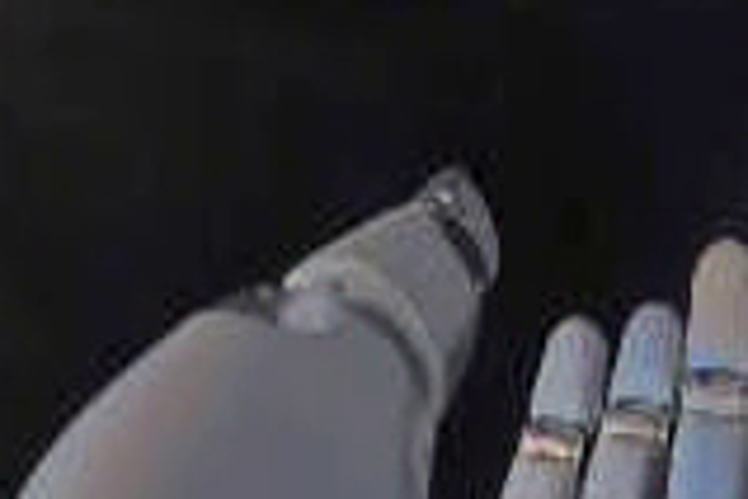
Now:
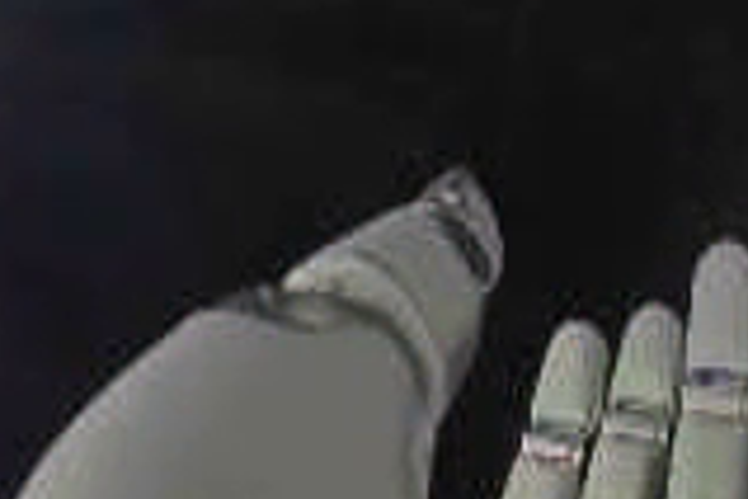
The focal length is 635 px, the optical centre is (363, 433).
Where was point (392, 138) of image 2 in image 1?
[388, 88]
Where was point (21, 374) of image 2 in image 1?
[22, 324]
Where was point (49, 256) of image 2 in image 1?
[49, 208]
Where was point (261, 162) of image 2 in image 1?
[258, 112]
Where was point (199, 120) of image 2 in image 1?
[197, 72]
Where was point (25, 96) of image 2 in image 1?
[23, 52]
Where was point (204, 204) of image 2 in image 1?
[203, 154]
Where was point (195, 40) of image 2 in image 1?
out of view
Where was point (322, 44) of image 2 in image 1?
out of view
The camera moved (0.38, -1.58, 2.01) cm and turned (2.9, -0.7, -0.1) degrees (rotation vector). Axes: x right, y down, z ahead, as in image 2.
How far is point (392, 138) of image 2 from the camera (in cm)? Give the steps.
Match in image 1: (388, 88)
Lens distortion: too large to triangulate
Depth by eye ~ 63.8 cm
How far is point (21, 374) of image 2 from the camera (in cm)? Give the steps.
Match in image 1: (22, 324)
Lens distortion: too large to triangulate
Depth by eye ~ 78.9 cm
